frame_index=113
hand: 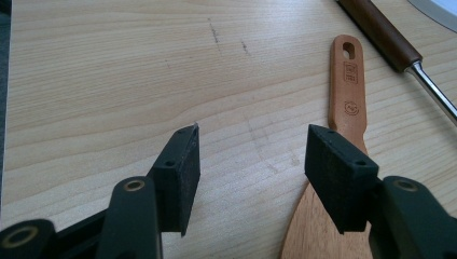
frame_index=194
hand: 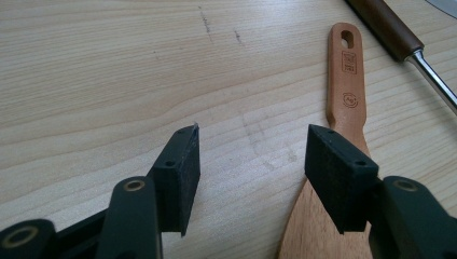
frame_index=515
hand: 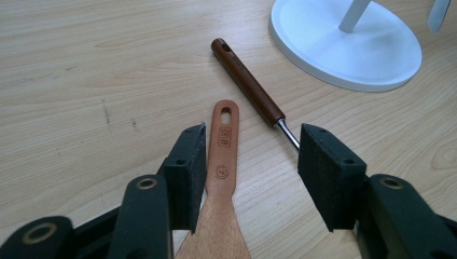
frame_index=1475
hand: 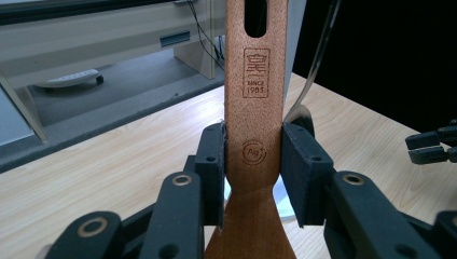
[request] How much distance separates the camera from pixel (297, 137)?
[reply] 90 mm
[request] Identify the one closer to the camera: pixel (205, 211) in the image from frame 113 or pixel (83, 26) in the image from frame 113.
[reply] pixel (205, 211) in the image from frame 113
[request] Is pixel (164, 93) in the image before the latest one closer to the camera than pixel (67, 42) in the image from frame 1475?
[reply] yes
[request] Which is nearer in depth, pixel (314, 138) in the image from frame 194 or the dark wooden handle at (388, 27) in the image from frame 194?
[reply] pixel (314, 138) in the image from frame 194
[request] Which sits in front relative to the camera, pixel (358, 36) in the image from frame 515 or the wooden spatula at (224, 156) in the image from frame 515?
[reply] the wooden spatula at (224, 156) in the image from frame 515
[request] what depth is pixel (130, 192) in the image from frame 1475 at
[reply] 376 mm
